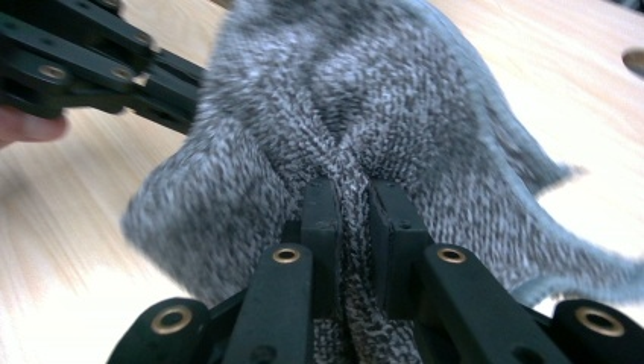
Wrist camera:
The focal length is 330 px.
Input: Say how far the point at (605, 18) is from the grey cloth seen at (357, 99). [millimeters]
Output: about 387mm
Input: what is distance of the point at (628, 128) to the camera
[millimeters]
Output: about 253mm
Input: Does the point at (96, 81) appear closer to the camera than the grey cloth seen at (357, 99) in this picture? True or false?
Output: false
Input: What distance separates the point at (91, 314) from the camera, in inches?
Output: about 6.7in
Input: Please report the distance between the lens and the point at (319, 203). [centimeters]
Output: about 8.4cm
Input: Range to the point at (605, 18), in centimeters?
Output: about 33.3cm
